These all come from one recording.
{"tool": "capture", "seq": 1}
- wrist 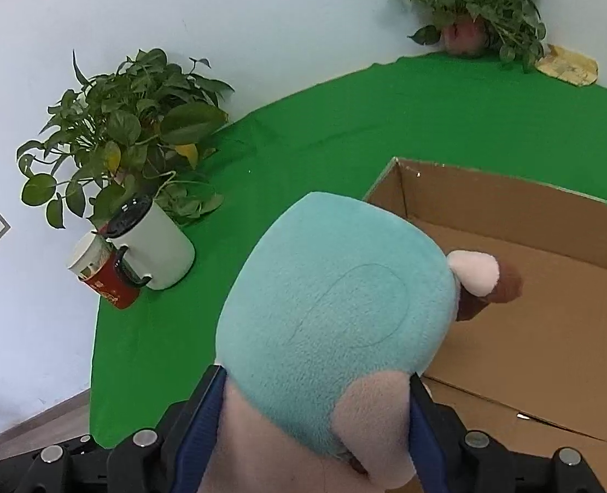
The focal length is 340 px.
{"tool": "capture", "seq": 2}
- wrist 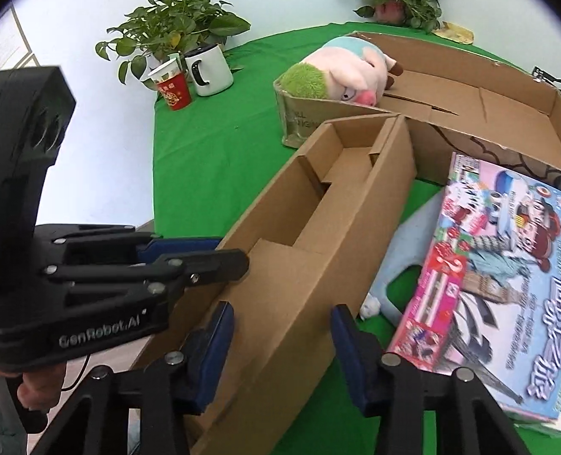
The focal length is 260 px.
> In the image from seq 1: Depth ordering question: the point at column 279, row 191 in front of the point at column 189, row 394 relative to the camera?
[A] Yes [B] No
[B]
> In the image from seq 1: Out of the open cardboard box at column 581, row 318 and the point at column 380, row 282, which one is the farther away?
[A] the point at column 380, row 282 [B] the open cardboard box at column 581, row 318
[B]
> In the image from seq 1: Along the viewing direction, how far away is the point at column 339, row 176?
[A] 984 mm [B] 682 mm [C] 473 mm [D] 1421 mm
[C]
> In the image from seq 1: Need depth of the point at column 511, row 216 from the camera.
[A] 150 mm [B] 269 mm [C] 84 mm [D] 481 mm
[B]
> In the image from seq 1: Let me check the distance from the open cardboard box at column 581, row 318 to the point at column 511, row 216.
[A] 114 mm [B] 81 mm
[A]
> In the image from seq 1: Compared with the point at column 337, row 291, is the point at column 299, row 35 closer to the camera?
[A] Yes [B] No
[B]
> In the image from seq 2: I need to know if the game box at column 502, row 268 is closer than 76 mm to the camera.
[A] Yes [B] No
[B]
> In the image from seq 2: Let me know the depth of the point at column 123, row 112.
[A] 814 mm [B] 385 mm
[A]
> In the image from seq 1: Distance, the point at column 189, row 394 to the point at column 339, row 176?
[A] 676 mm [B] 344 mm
[B]
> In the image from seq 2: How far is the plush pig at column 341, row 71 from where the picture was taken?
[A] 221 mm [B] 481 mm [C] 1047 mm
[A]
